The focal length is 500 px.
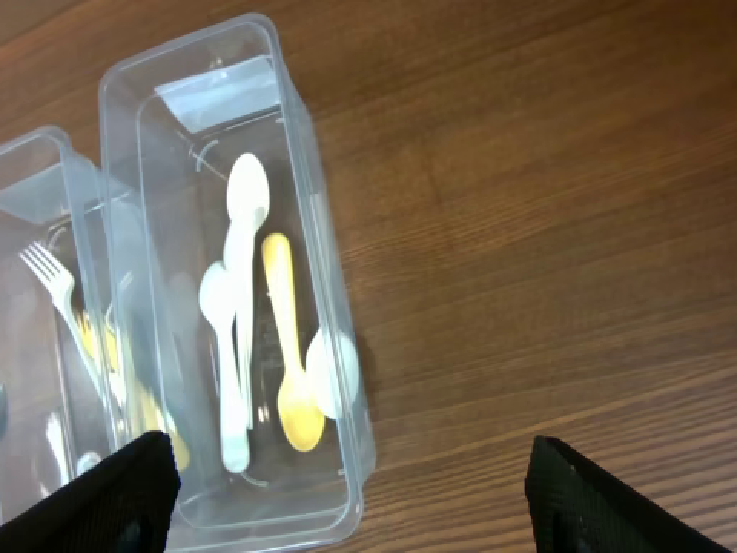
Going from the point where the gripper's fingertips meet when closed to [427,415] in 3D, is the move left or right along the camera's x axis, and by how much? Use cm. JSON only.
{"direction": "right", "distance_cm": 4.4}

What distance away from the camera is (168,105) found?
38.0cm

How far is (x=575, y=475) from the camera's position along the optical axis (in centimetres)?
7.7

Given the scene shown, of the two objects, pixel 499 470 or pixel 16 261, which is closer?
pixel 499 470

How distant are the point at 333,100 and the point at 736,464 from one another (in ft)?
1.22

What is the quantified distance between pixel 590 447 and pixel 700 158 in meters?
0.21

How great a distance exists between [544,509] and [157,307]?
1.063ft

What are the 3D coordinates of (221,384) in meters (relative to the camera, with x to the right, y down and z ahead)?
(-0.112, 0.083, 0.377)

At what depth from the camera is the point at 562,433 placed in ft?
1.07

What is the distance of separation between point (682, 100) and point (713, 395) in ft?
0.65

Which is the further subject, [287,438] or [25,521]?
[287,438]

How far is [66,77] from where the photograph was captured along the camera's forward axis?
479 millimetres

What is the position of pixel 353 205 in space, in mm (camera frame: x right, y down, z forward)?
(-12, -55, 388)

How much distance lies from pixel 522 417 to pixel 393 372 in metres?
0.09

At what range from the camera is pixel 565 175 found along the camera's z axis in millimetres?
357

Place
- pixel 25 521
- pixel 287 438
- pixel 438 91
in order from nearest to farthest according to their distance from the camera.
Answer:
1. pixel 25 521
2. pixel 287 438
3. pixel 438 91

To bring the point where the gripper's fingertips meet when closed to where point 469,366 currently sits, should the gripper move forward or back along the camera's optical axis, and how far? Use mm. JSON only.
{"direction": "forward", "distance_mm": 251}

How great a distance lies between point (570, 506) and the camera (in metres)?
0.08

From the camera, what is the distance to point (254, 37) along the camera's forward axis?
1.074ft

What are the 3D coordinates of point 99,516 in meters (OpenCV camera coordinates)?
(-0.037, 0.033, 0.066)

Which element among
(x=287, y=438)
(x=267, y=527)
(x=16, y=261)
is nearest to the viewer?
(x=267, y=527)

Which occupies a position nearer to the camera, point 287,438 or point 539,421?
point 539,421

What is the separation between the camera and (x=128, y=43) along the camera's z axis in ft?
1.54

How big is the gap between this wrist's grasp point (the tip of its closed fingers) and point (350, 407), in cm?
23.9

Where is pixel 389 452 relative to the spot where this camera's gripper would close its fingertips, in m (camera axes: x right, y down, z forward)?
(0.018, 0.088, 0.252)

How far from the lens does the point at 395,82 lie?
0.40m
